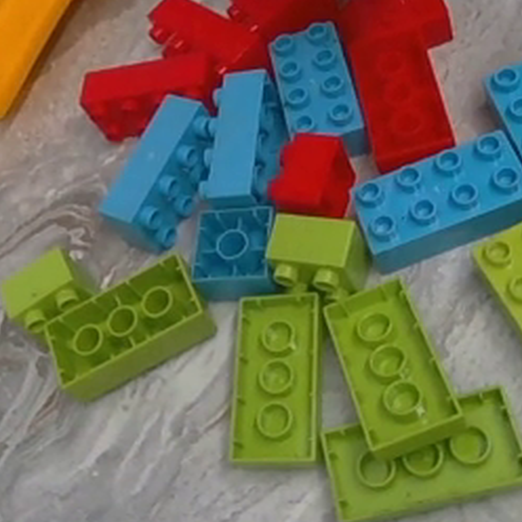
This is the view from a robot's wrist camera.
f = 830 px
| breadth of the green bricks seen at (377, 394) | 3.1 centimetres |
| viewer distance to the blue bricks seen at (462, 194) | 30.9 centimetres |
